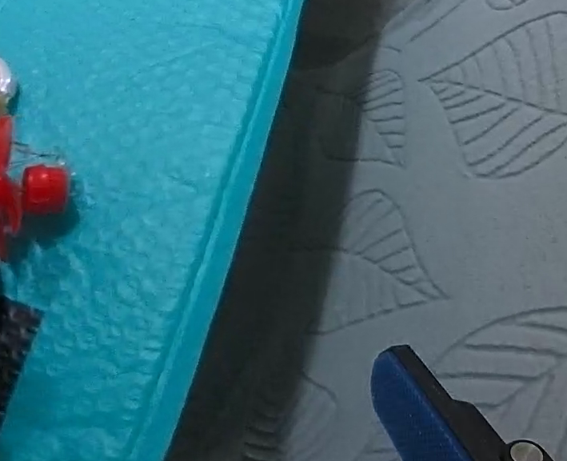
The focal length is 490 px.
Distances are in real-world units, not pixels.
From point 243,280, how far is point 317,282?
66 millimetres

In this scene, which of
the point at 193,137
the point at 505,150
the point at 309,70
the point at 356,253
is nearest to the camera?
the point at 193,137

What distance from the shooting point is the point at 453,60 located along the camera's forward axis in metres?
0.278

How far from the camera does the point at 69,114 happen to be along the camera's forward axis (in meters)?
0.192

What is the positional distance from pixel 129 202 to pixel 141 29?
0.300 ft

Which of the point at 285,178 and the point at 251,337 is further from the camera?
the point at 285,178

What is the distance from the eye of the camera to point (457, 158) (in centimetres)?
25.1

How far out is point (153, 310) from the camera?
0.161 meters

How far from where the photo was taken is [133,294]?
0.536 ft

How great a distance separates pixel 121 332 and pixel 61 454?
0.157ft

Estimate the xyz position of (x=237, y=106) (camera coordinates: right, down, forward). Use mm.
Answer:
(-18, -49, 193)

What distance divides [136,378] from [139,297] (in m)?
0.029

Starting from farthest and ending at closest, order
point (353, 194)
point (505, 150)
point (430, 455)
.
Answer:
1. point (353, 194)
2. point (505, 150)
3. point (430, 455)

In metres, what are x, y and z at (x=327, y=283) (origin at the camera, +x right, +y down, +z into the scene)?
(0.029, 0.034, 0.315)

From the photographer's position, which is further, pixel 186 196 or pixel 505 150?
pixel 505 150

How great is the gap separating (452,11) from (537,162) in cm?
14.7

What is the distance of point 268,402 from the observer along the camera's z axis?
0.307m

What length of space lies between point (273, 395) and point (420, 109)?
0.663 feet

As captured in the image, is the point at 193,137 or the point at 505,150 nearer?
the point at 193,137

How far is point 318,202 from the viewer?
0.356 meters

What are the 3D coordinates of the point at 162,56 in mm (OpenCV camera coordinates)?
(-51, -77, 203)

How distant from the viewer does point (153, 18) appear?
213 millimetres

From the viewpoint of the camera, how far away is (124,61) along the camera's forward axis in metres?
0.203
